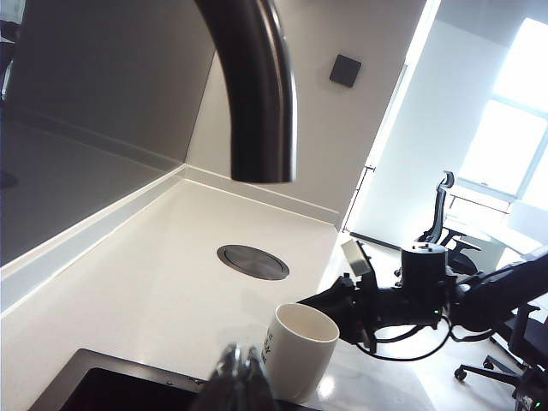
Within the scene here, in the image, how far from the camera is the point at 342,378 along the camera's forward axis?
560 mm

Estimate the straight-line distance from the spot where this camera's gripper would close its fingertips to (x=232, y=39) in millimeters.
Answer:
91

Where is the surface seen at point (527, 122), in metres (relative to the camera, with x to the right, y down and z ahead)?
(2.772, -0.952, 4.391)

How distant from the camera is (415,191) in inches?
175.58

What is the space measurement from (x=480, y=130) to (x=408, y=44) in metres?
3.595

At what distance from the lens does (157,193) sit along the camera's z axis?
3.498ft

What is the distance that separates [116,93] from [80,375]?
434 mm

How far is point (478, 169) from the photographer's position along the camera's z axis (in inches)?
177.52

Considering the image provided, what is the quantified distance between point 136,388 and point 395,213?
4.352 meters

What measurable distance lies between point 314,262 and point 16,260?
25.89 inches

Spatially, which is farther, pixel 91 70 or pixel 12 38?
pixel 91 70

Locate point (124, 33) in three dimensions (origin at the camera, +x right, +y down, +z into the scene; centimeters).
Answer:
(-24.4, -26.9, 60.8)

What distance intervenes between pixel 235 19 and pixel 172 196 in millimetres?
1081

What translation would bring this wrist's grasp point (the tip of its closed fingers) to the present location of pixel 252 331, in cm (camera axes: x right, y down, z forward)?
(-3.5, 15.4, 50.1)

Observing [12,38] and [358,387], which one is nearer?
[12,38]

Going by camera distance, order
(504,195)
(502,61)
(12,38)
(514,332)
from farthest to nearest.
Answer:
(504,195) → (502,61) → (514,332) → (12,38)

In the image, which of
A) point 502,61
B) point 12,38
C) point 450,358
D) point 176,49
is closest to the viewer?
point 12,38

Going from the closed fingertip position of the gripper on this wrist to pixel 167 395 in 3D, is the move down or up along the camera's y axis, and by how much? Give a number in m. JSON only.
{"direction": "down", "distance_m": 0.169}

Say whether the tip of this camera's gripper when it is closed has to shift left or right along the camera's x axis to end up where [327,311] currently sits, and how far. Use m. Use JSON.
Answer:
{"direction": "right", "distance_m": 0.075}

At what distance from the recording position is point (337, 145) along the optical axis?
1375 millimetres

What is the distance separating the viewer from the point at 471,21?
4.027 m

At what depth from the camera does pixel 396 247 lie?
459.8 cm

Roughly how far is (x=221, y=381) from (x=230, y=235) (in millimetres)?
914

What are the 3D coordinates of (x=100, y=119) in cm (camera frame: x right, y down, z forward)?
(-28.4, -13.7, 61.4)

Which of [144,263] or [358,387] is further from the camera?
[144,263]

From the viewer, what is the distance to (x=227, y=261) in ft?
2.688

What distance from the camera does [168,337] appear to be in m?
0.522
